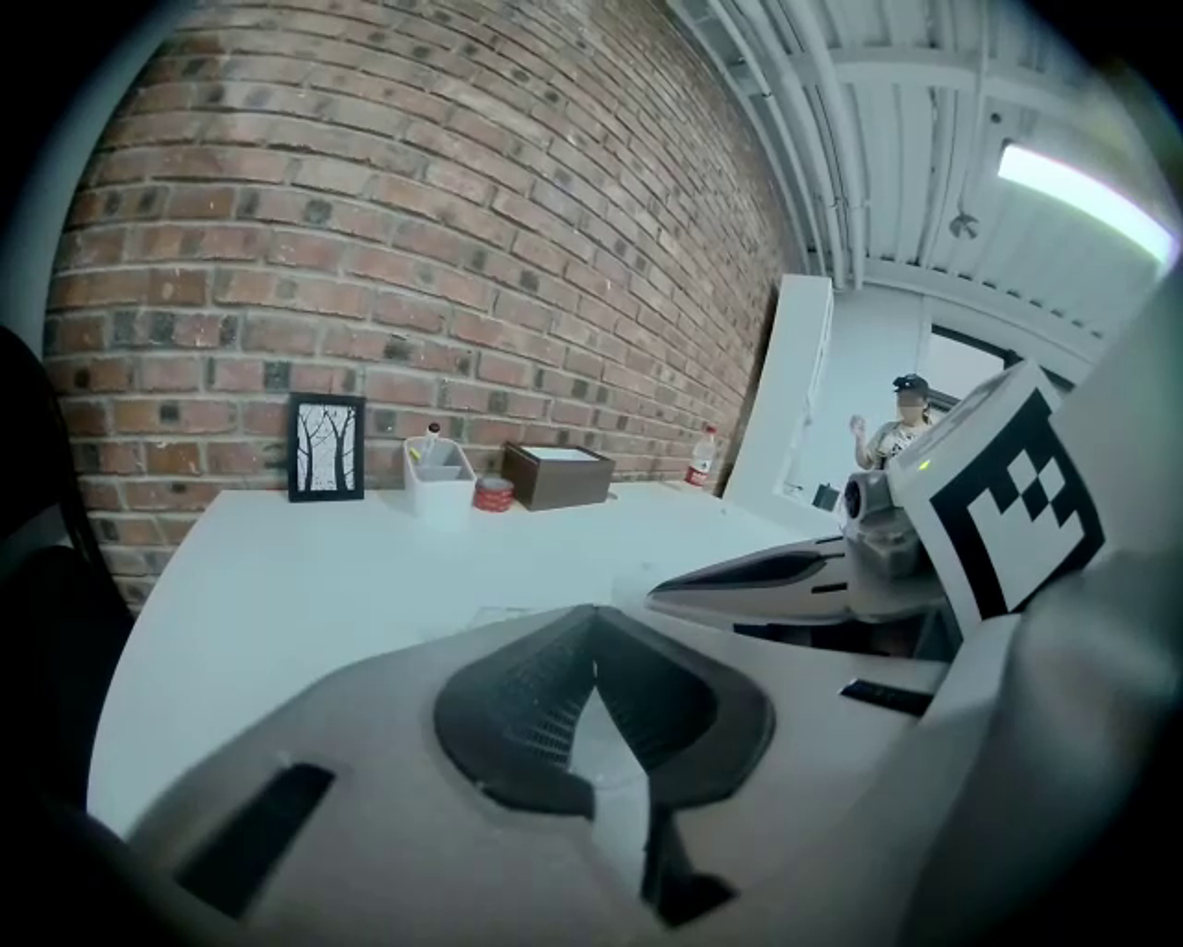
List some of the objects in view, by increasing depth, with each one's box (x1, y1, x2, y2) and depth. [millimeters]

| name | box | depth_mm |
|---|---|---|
| white pen holder | [403, 437, 475, 531] | 356 |
| red tin can | [473, 475, 514, 512] | 439 |
| brown box | [501, 442, 616, 510] | 471 |
| plastic bottle | [684, 425, 717, 486] | 841 |

